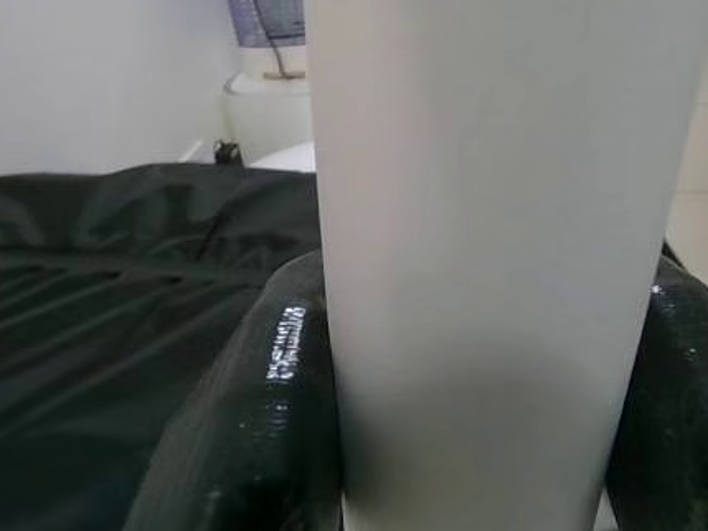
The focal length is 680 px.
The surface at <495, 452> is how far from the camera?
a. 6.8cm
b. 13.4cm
a
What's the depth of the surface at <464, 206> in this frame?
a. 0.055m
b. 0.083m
a
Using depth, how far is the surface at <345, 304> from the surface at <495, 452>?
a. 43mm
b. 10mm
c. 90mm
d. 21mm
d
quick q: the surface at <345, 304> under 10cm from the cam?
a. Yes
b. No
a
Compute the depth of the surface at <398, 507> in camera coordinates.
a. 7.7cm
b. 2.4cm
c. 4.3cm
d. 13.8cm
a
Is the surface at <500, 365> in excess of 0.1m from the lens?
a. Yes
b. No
b
